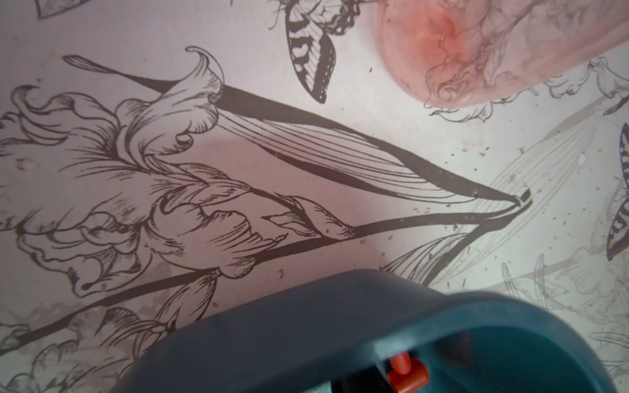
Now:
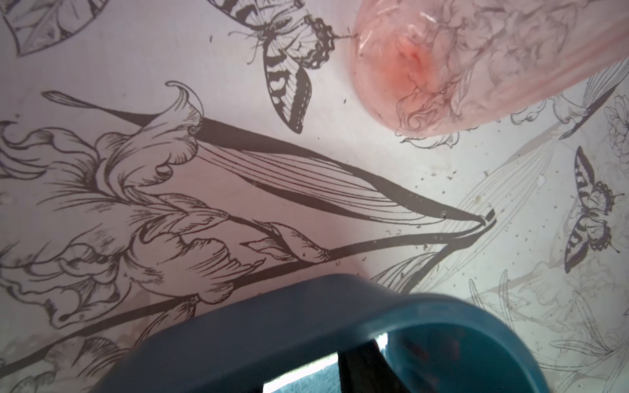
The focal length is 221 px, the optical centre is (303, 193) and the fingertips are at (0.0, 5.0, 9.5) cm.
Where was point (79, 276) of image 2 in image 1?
[101, 245]
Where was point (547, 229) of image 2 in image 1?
[588, 212]
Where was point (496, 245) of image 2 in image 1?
[531, 228]
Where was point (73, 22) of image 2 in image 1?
out of view
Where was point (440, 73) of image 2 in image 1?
[472, 41]
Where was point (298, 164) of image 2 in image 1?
[322, 136]
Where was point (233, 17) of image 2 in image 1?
out of view
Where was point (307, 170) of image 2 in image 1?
[331, 142]
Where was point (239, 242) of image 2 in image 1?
[260, 215]
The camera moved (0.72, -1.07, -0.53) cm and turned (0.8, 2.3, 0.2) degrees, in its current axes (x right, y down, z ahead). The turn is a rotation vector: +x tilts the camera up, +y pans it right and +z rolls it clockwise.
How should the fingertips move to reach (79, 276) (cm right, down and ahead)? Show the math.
Same point in image 1: (101, 245)
Lens distortion: small
Corrected for the turn = (101, 245) rotated by (-0.8, -2.3, -0.2) degrees = (84, 251)
Parallax in y = 251 - 276 = -25 px
Pixels from centre = 251 - 193 = 58 px
Depth = (focal length * move down - pixels from centre * move ahead) / parallax = (221 * (-1.07) - 58 * (-0.53)) / (-25) = (-236.47 - (-30.74)) / (-25) = -205.73 / (-25) = 8.2 cm
Right of the camera: about -8.3 cm
Down from the camera: about 2.9 cm
From the fingertips = (right, down, depth) - fingertips = (-8.3, 2.9, 8.2) - (0.0, 5.0, 9.5) = (-8.3, -2.1, -1.3) cm
Is that point where the fingertips would close? no
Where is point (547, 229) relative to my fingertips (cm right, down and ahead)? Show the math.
Same point in image 1: (588, 212)
Lens distortion: small
Corrected for the turn = (588, 212) rotated by (-0.8, -2.3, -0.2) degrees = (566, 213)
Parallax in x = 566 - 547 = 19 px
Pixels from centre = 566 - 303 = 263 px
Depth = (focal length * move right - pixels from centre * move ahead) / parallax = (221 * 0.72 - 263 * (-0.53)) / 19 = (159.12 - (-139.39)) / 19 = 298.51 / 19 = 15.7 cm
Right of the camera: about 17.5 cm
Down from the camera: about 2.4 cm
From the fingertips = (right, down, depth) - fingertips = (17.5, 2.4, 15.7) - (0.0, 5.0, 9.5) = (17.5, -2.6, 6.2) cm
Is that point where the fingertips would close? no
